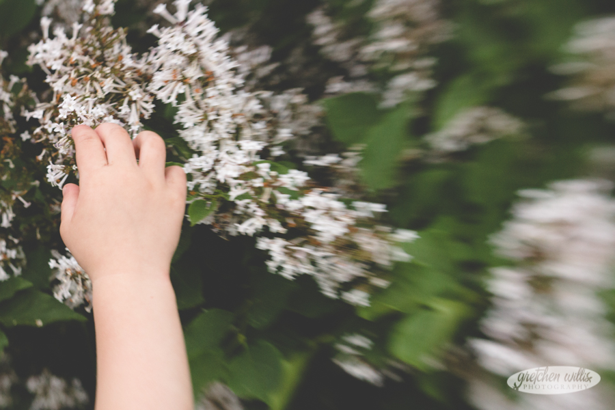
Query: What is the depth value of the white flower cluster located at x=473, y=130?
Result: 242 millimetres
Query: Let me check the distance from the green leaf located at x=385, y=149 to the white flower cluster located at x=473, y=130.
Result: 64 millimetres
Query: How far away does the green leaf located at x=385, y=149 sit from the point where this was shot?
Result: 222 millimetres
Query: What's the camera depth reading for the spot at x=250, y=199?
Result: 214 millimetres
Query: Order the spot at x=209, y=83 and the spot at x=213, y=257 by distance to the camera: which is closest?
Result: The spot at x=209, y=83
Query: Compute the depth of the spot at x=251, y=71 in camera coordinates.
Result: 309 millimetres
